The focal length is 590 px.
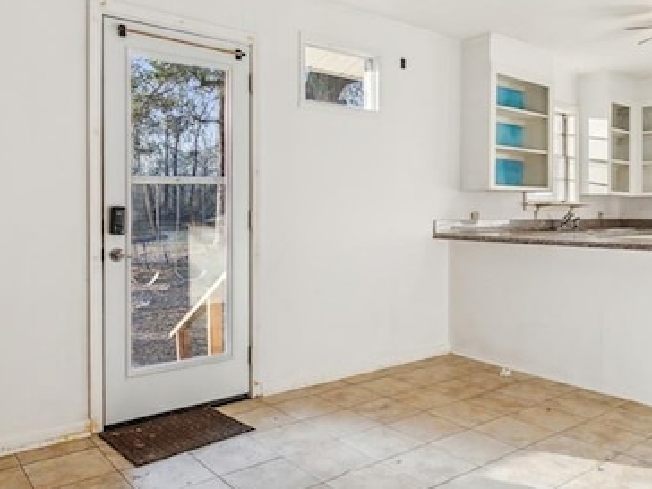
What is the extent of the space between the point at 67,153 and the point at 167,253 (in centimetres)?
77

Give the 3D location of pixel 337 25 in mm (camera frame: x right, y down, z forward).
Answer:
(83, -1532, 4025)

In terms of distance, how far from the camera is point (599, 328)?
3.86 metres

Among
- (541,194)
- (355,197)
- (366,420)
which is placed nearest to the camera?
(366,420)

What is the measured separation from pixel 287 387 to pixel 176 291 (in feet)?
3.32

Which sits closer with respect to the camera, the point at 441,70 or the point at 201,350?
the point at 201,350

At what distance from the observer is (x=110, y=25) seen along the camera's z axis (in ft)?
10.2

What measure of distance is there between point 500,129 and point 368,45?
4.80 feet

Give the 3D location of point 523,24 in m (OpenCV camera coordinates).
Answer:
(1.53, -1.70, 4.40)

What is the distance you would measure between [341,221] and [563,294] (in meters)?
1.61

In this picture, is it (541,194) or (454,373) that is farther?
(541,194)

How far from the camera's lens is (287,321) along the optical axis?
3912 mm

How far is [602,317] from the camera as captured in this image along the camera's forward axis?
3.84m

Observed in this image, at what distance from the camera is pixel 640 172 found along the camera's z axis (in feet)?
20.5

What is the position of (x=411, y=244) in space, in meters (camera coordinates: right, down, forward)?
(0.67, -0.01, 4.61)

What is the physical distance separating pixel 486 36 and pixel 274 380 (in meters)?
3.13

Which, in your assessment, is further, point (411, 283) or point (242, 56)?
point (411, 283)

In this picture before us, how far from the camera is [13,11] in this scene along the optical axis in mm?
2809

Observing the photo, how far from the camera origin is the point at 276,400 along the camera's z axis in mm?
3756

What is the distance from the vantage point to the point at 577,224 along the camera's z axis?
19.8ft

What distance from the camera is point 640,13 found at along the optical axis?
408cm

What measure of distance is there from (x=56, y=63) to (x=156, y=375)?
1.75 m

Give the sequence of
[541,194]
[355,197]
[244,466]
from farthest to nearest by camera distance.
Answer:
[541,194] → [355,197] → [244,466]
